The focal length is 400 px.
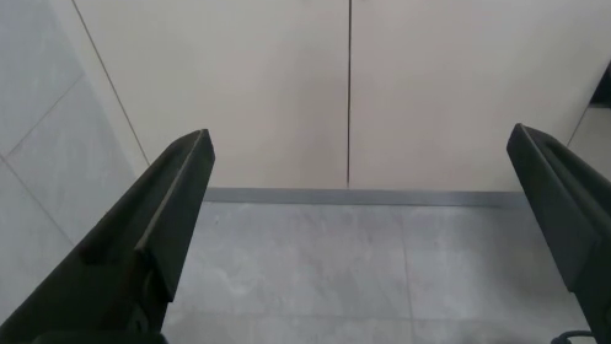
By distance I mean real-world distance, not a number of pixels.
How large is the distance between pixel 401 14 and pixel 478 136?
0.955 feet

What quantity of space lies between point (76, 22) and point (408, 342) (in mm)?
762

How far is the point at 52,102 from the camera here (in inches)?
23.34

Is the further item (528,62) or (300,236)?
(300,236)

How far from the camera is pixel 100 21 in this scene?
593mm

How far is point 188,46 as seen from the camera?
61.4cm

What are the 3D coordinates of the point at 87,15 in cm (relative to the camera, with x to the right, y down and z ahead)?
(-31.5, -22.8, 58.8)

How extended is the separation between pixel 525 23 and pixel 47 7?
2.230ft

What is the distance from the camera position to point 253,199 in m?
0.981

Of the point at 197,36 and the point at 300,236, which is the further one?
the point at 300,236

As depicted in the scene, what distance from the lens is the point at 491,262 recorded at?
82.5cm

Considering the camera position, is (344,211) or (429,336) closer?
(429,336)

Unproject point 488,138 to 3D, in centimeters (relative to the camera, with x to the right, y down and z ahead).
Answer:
(33.8, -6.3, 71.0)

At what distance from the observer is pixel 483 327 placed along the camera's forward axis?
29.00 inches

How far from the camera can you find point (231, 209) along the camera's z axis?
982 mm

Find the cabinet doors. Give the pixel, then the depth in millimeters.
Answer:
(341,43), 593 millimeters

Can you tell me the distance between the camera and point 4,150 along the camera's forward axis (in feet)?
1.688

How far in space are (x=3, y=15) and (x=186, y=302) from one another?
570mm
